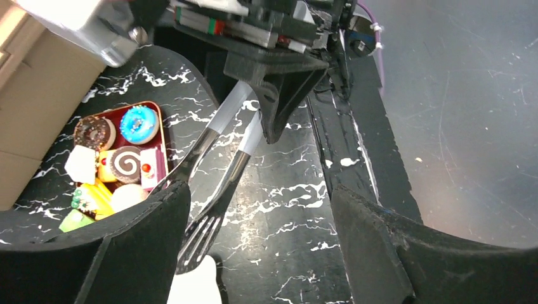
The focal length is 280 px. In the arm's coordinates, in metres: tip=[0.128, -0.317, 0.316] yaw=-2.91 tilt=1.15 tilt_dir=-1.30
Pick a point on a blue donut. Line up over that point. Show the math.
Blue donut: pixel (139, 125)
Going straight down, the gripper lands at: (281, 215)
Offset right in the image: about -0.242 m
Offset up in the image: about 0.152 m
Image right, in the arm's axes = (cos(yaw), sin(yaw)) = (cos(-2.91), sin(-2.91)) = (-0.973, -0.230)
Image up, in the arm's axes = (-sin(yaw), cos(yaw)) = (0.230, -0.973)
Move = offset right * image right + offset up * image up = -0.242 * (-0.973, -0.230) + 0.152 * (0.230, -0.973) = (0.270, -0.092) m
New position = tip + move = (0.128, -0.317) + (0.270, -0.092) = (0.398, -0.409) m
Distance to move = sqrt(0.270^2 + (-0.092)^2) = 0.285 m
Lined up before moving (within 0.02 m)? 0.285 >= 0.02, so no
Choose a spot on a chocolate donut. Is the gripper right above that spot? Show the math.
Chocolate donut: pixel (94, 135)
Going straight down, the gripper lands at: (281, 215)
Offset right in the image: about -0.328 m
Offset up in the image: about 0.138 m
Image right, in the arm's axes = (cos(yaw), sin(yaw)) = (cos(-2.91), sin(-2.91)) = (-0.973, -0.230)
Image up, in the arm's axes = (-sin(yaw), cos(yaw)) = (0.230, -0.973)
Move = offset right * image right + offset up * image up = -0.328 * (-0.973, -0.230) + 0.138 * (0.230, -0.973) = (0.351, -0.059) m
New position = tip + move = (0.128, -0.317) + (0.351, -0.059) = (0.479, -0.376) m
Distance to move = sqrt(0.351^2 + (-0.059)^2) = 0.356 m
Lined up (within 0.02 m)? 0.356 >= 0.02, so no
